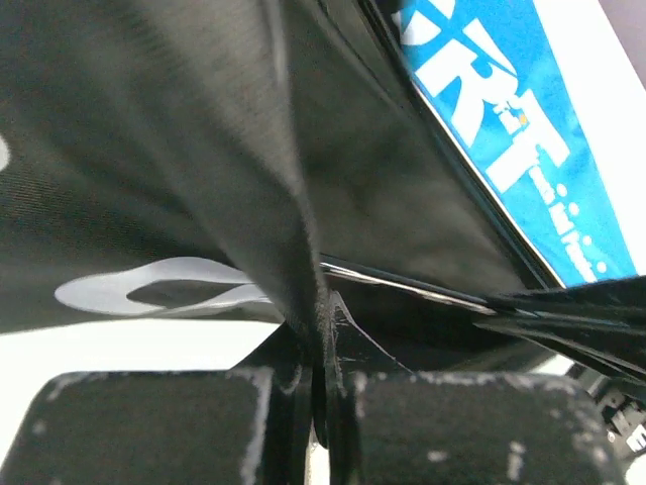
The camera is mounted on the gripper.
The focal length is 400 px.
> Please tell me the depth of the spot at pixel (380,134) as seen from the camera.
370 mm
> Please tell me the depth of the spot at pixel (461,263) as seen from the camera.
405 mm
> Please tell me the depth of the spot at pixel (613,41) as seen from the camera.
490 mm
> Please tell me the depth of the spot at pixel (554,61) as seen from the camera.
426 mm
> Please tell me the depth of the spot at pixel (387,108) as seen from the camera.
366 mm
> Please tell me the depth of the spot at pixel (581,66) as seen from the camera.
466 mm
